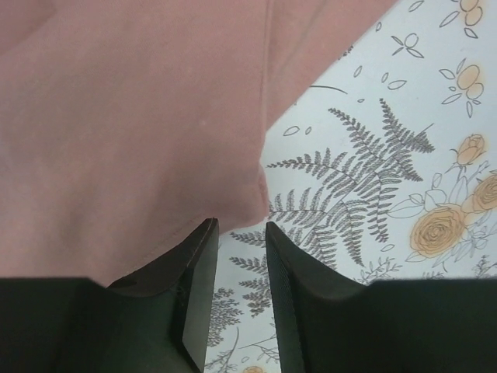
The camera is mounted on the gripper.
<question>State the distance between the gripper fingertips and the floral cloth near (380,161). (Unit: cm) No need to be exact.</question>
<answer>9</answer>
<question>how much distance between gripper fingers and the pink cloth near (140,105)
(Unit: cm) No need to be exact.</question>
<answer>7</answer>
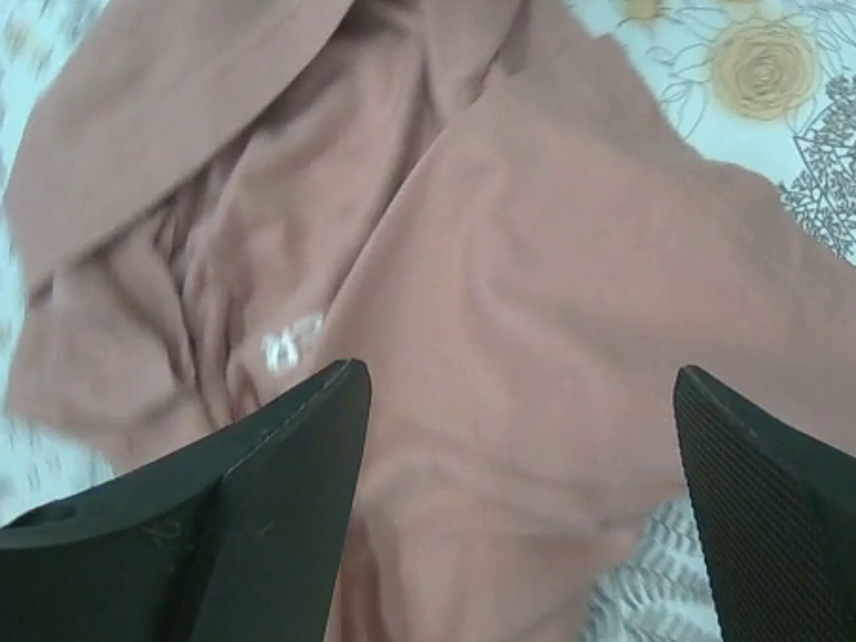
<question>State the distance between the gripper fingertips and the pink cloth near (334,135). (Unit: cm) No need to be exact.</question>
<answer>19</answer>
